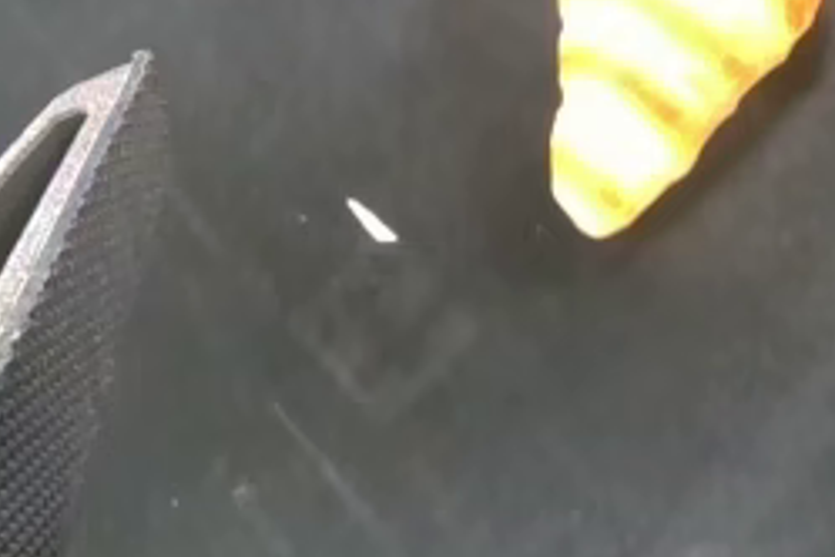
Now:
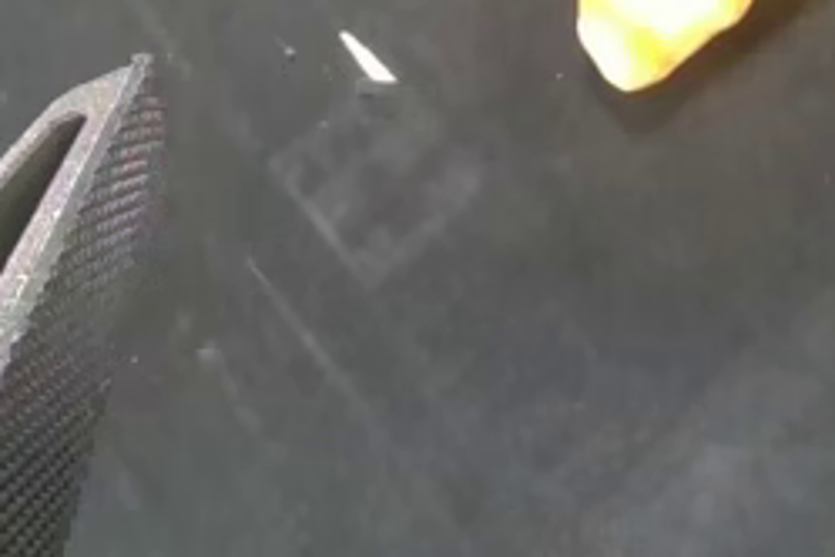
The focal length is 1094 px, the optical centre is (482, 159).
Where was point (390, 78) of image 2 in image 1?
[392, 238]
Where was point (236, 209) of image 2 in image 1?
[261, 361]
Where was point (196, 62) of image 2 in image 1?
[220, 232]
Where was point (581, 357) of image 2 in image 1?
[573, 474]
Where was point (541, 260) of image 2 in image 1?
[533, 389]
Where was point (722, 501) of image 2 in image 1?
out of view
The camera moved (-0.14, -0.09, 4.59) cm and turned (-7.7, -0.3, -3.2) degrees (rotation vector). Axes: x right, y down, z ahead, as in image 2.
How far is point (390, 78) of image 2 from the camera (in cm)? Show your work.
Same point in image 1: (392, 238)
Lens distortion: small
Without the rotation = (392, 238) rotated by (7.7, 0.3, 3.2) degrees = (398, 86)
Disparity in x = 398 - 390 = 8 px, too small to triangulate
Estimated depth ≈ 31.6 cm
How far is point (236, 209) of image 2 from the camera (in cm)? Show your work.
Same point in image 1: (261, 361)
Lens distortion: small
Without the rotation = (261, 361) rotated by (7.7, 0.3, 3.2) degrees = (263, 199)
Disparity in x = 263 - 236 = 27 px
Pixels from centre = 263 - 482 = -219 px
Depth = (focal length × move right - pixels from centre × move ahead) / disparity = (1094 × (-0.14) - (-219) × 4.59) / 27 = (-153.16 - (-1005.21)) / 27 = 852.05 / 27 = 31.6 cm
